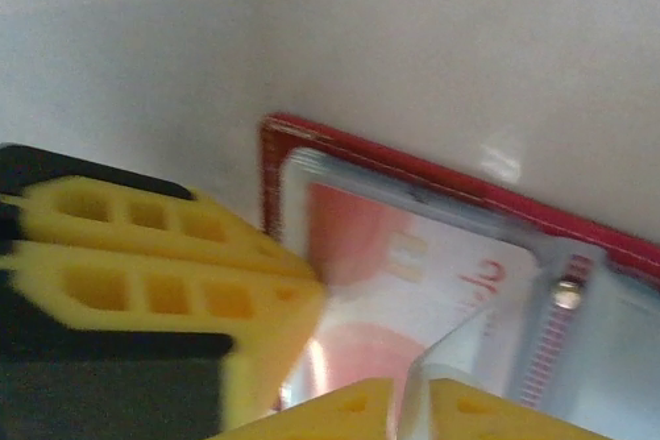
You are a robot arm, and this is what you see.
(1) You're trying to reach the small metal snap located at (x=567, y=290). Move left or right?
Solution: Right.
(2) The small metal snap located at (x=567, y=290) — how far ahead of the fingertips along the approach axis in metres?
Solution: Roughly 0.015 m.
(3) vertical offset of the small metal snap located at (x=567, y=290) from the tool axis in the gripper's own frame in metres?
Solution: 0.014 m up.
